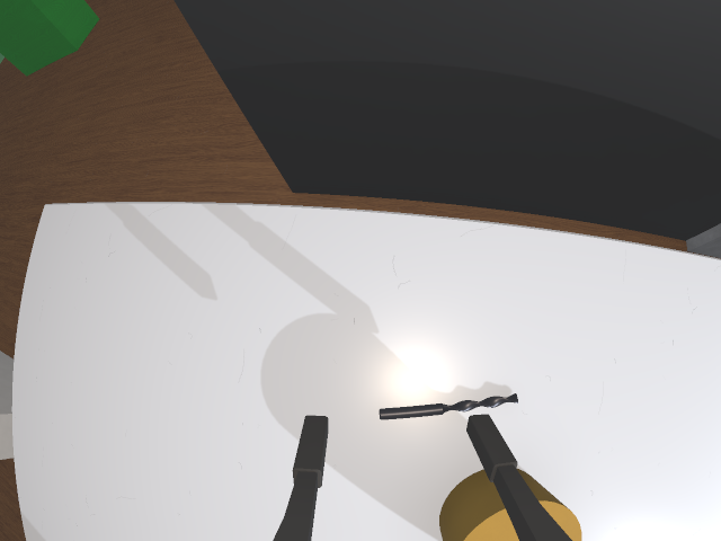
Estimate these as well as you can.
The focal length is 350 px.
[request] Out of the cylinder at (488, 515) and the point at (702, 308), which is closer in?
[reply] That's the cylinder at (488, 515).
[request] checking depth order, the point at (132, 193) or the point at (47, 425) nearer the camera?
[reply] It looks like the point at (47, 425) is nearer.
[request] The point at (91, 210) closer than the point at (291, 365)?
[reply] no
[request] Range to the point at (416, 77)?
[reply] It's about 19.8 in away.
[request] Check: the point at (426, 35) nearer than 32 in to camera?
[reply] yes
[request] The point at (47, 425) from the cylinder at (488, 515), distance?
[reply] ~12.5 in
